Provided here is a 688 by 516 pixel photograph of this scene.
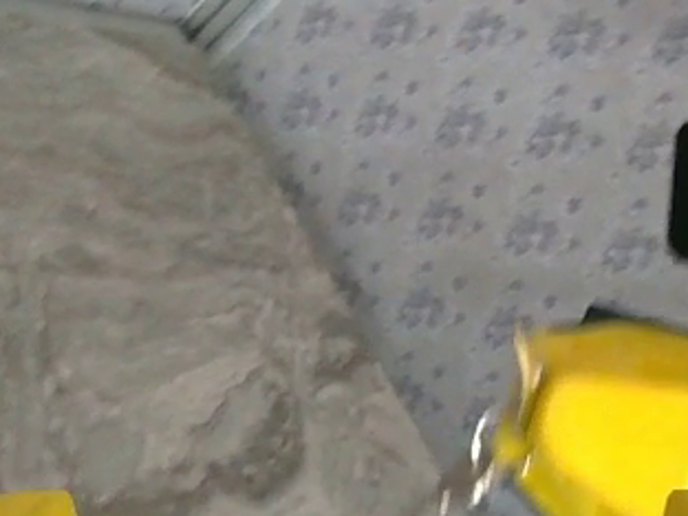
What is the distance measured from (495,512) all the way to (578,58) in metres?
0.411

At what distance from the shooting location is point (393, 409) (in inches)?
29.72

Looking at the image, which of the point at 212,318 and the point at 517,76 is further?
the point at 517,76

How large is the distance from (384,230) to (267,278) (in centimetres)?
15.6

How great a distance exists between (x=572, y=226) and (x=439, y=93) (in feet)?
0.563

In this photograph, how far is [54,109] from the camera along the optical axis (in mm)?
645

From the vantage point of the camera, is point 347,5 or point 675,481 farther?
point 347,5

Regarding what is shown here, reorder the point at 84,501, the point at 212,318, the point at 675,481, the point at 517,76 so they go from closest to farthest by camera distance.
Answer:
1. the point at 675,481
2. the point at 84,501
3. the point at 212,318
4. the point at 517,76

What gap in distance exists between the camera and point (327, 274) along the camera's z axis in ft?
2.612

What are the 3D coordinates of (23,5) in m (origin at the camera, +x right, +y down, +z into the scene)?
(-0.259, -0.204, 0.690)

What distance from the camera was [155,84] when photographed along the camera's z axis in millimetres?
762

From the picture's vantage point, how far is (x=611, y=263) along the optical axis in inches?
28.49

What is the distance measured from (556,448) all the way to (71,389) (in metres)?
0.407

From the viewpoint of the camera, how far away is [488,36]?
0.759 meters

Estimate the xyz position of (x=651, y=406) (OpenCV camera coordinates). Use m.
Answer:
(0.061, 0.029, 0.171)

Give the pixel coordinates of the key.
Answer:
(481, 455)

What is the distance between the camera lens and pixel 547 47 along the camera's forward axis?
73.2 cm

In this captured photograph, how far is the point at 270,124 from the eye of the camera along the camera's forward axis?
0.890 metres
